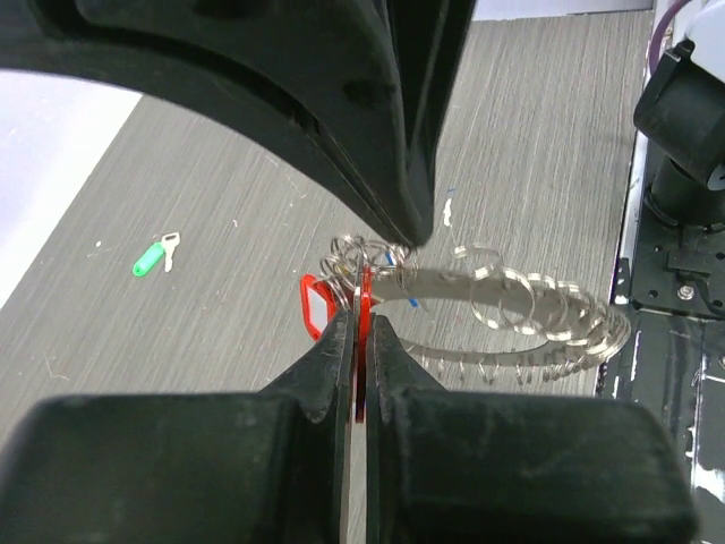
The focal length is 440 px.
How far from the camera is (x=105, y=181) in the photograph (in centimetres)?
64.1

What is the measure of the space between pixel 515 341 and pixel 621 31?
0.37m

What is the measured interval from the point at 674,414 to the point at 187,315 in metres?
0.45

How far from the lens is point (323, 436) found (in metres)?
0.05

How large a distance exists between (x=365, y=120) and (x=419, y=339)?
325 millimetres

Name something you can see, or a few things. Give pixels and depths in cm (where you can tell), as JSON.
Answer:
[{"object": "green key", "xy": [154, 260], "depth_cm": 53.4}, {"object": "thin red tag", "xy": [365, 294]}]

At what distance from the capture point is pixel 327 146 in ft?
0.29

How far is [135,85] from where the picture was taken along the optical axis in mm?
67

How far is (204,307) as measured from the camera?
1.571ft

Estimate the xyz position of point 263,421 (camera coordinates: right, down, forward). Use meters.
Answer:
(-0.008, 0.011, 0.034)

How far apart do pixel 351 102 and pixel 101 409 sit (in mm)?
57

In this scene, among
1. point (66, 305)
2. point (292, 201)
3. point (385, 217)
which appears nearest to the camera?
point (385, 217)

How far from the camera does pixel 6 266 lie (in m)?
0.60

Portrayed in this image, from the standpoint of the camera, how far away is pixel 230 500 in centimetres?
3.0

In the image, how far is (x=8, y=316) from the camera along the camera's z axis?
1.884 feet

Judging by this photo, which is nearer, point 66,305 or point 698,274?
point 698,274

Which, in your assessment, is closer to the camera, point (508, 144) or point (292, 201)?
point (508, 144)

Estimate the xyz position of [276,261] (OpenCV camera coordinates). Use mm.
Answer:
(-92, -14, 476)
